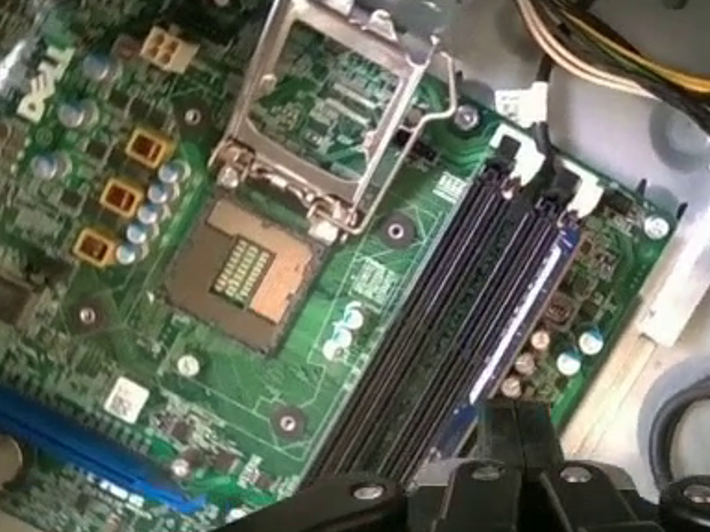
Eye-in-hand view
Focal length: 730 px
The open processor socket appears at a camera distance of 0.240 m.
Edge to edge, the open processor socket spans 0.042 m.
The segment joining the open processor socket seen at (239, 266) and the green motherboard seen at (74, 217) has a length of 0.056 m.
